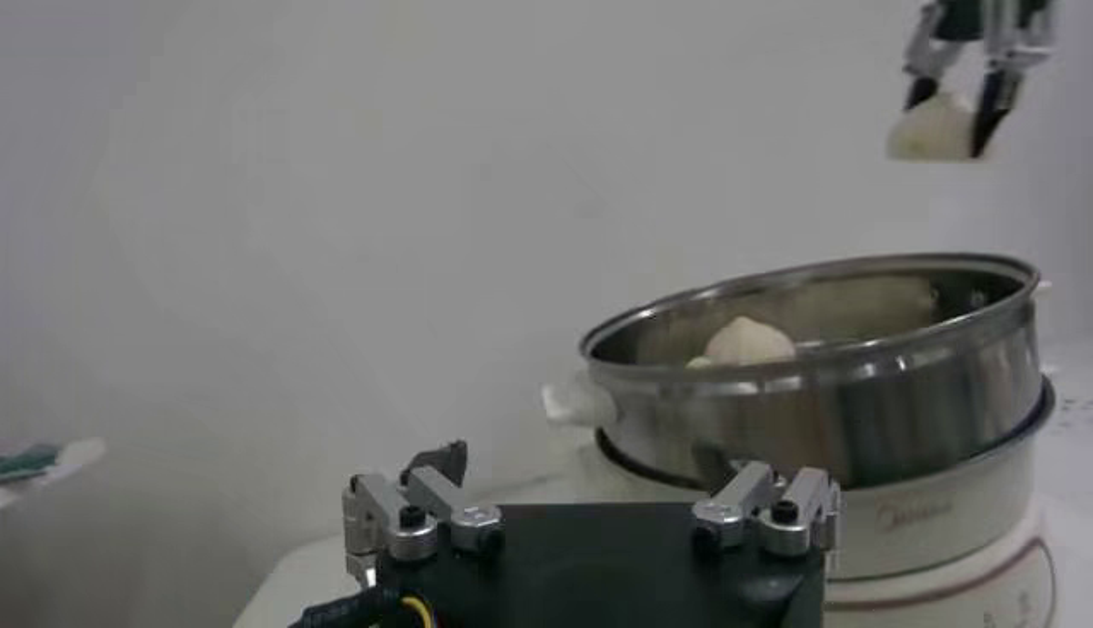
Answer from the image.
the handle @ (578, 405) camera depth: 37.3 centimetres
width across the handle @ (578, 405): 4.4 centimetres
